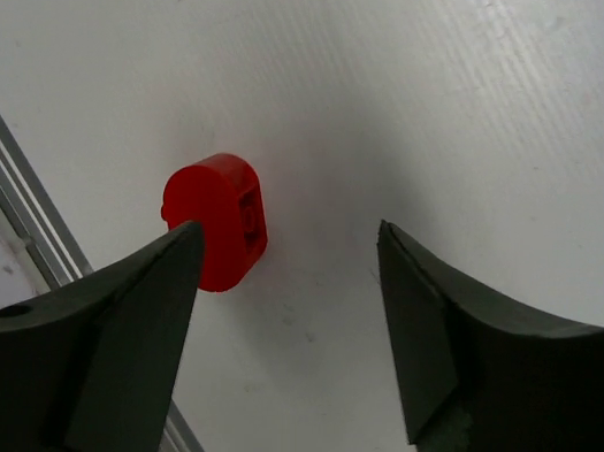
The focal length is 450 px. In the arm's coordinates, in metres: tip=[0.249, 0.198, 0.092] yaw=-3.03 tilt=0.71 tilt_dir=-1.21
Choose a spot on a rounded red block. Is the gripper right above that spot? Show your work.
Rounded red block: pixel (214, 192)
Going straight down, the gripper lands at: (329, 184)
Gap right in the picture ≈ -0.047 m
Gap up in the picture ≈ -0.001 m
Picture right, in the arm's axes = (cos(yaw), sin(yaw)) = (cos(-3.03), sin(-3.03)) = (-0.994, -0.111)
Picture up, in the arm's axes = (-sin(yaw), cos(yaw)) = (0.111, -0.994)
Move = gap right * picture right + gap up * picture up = -0.047 * (-0.994, -0.111) + (-0.001) * (0.111, -0.994) = (0.047, 0.006) m
Target = tip + move = (0.249, 0.198) + (0.047, 0.006) = (0.296, 0.204) m
Length of the move = sqrt(0.047^2 + 0.006^2) = 0.047 m
Lined up (within 0.02 m)? 0.047 >= 0.02, so no
